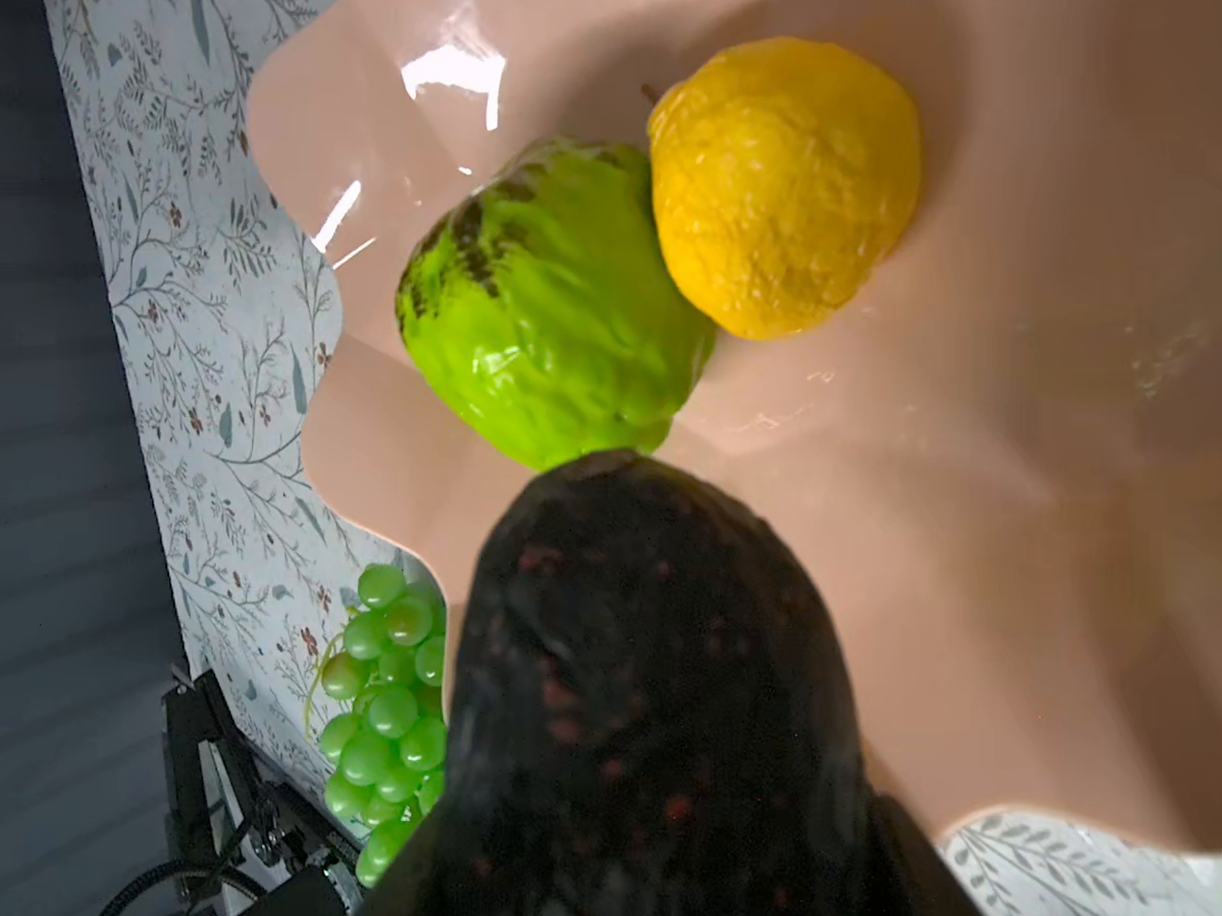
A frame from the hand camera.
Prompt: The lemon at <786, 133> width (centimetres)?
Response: ~4.9 cm

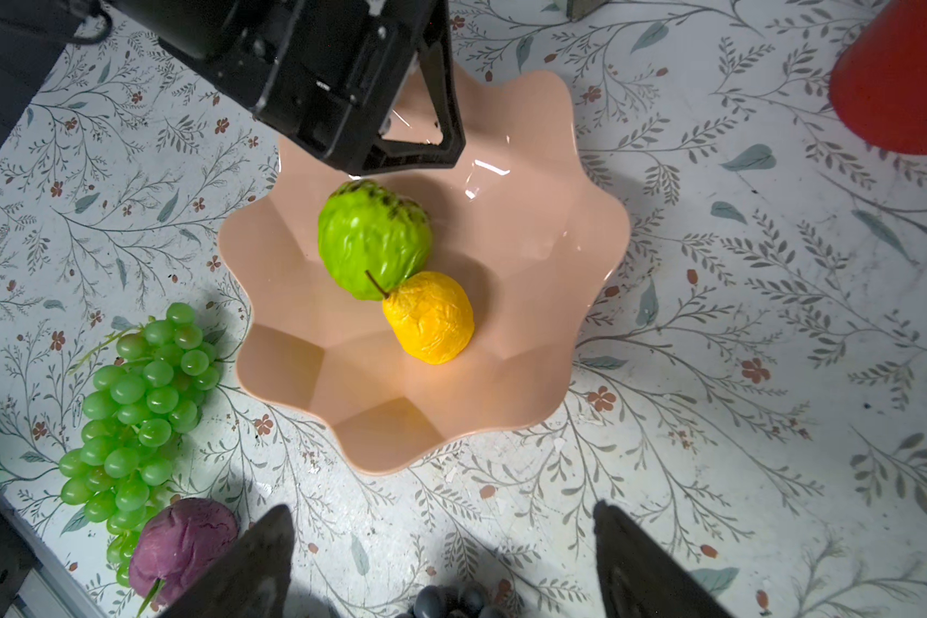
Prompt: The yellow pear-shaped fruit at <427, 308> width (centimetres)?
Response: ~4.9 cm

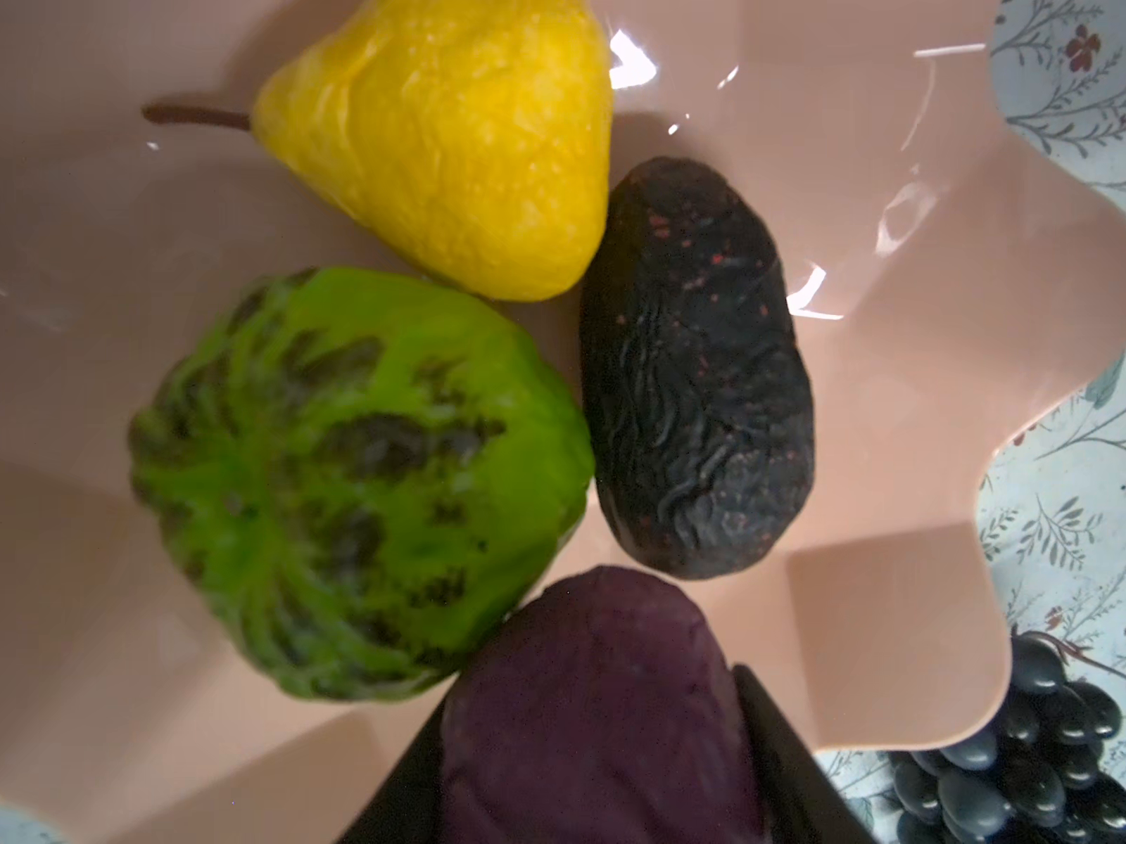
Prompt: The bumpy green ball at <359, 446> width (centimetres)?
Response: ~6.1 cm

